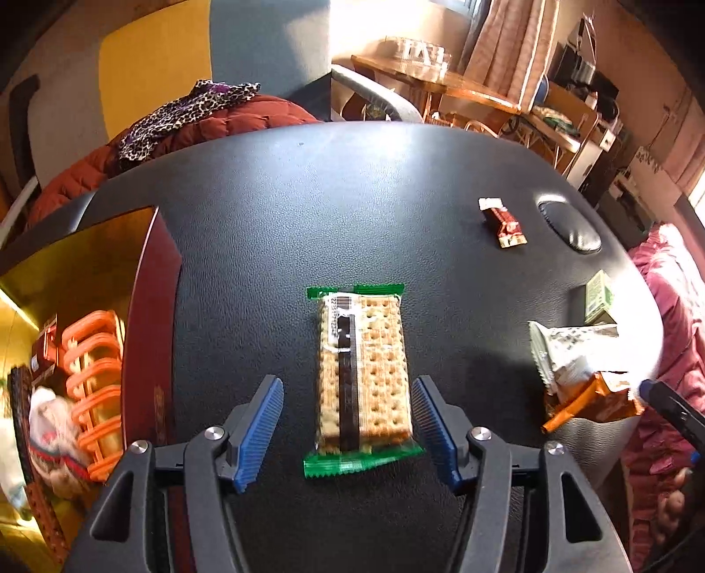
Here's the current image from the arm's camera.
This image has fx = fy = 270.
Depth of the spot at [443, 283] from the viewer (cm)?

20.2 cm.

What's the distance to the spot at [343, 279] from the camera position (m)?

The camera is 0.194 m from the spot at [343, 279].

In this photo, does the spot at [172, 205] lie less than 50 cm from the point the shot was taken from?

yes

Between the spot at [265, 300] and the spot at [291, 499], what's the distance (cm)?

It's about 12.7 cm.

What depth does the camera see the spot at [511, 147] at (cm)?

The depth is 41.0 cm.

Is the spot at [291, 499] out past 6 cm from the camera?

yes

